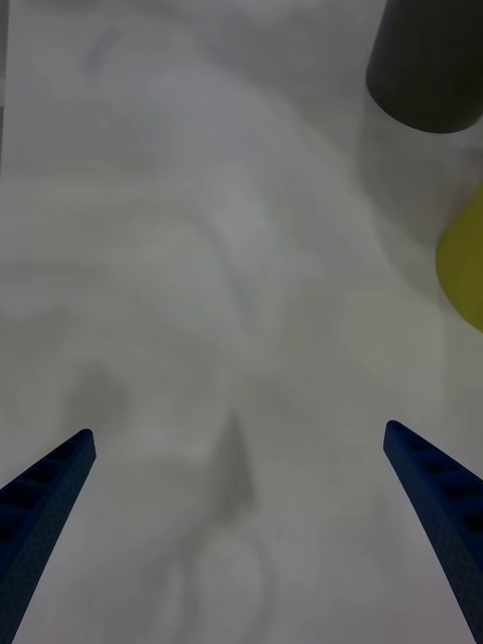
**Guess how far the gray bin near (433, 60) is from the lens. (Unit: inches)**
16.0 in

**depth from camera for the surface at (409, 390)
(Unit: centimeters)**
34.7 cm

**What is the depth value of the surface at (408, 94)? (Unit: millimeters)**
453 mm

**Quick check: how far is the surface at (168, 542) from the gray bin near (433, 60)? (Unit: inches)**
20.3 in

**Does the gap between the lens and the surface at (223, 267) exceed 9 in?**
yes

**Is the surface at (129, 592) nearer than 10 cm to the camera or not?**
no

